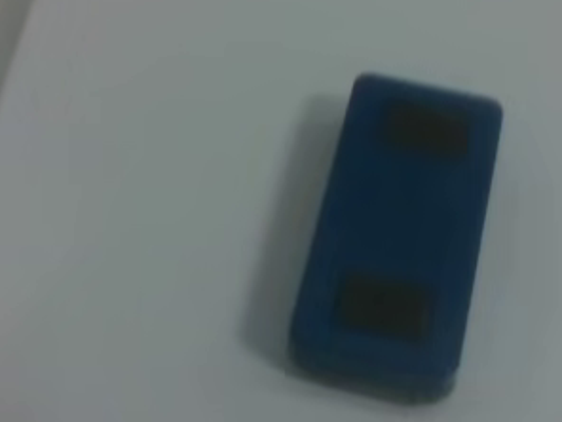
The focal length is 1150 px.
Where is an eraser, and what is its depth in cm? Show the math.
Pixel: (397, 234)
Opposite edges: (364, 392), (429, 87)
Size in the image = √((429 − 364)² + (392 − 87)²) = 312 px
True size ≈ 11.0 cm
Distance from the camera = focal length × true size / size in the image = 1150 × 11.0 / 312 = 40.5 cm
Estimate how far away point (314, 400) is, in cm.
38.5
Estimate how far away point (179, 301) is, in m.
0.401
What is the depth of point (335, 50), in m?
0.447
